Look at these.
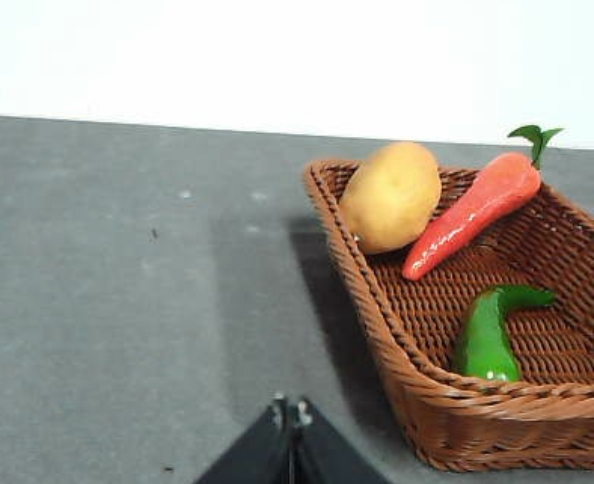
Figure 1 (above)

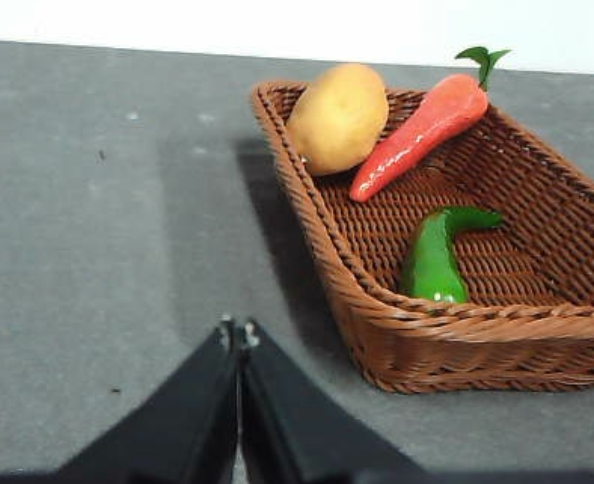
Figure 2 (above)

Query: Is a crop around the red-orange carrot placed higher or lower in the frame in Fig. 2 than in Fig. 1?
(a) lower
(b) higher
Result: (b) higher
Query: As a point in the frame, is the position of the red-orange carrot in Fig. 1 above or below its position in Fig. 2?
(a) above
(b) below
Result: (b) below
